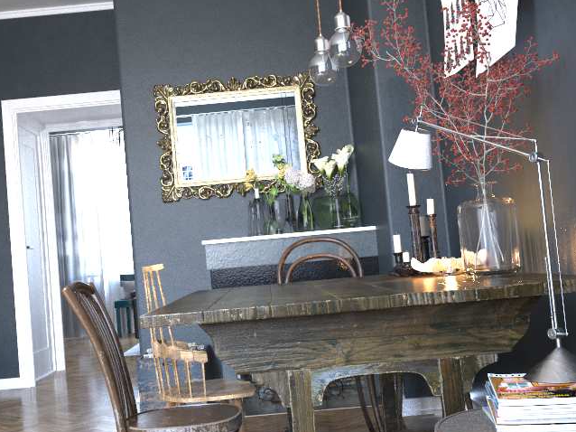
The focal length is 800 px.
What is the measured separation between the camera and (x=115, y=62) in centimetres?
636

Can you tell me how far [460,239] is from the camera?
2.51m

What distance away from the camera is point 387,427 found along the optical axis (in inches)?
129

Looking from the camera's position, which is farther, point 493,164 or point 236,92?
point 236,92

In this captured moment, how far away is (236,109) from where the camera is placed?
17.1ft

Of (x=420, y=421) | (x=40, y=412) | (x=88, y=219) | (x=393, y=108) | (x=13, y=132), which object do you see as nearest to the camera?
(x=420, y=421)

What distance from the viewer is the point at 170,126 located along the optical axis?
517 centimetres

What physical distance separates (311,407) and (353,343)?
20 centimetres

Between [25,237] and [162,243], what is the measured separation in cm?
170

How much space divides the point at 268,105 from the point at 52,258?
3017 millimetres

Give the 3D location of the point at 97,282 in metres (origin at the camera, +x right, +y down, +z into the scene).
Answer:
(-2.60, 0.91, 10.81)

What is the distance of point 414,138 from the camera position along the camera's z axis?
6.81 feet

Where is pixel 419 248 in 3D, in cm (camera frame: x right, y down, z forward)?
(53, 13, 325)

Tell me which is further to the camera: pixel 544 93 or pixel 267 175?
pixel 267 175

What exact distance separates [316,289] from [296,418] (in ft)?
1.90

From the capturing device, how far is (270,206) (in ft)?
16.3

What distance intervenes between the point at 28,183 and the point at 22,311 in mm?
1188

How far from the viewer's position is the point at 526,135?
111 inches

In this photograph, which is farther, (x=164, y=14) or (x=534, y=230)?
(x=164, y=14)

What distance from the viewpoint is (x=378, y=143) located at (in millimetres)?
4199

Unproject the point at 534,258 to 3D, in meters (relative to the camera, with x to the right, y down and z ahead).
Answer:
(0.86, 0.15, 2.86)

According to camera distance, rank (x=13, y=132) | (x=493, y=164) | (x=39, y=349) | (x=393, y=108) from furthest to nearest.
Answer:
1. (x=39, y=349)
2. (x=13, y=132)
3. (x=393, y=108)
4. (x=493, y=164)

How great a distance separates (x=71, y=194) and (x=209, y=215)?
6158 millimetres
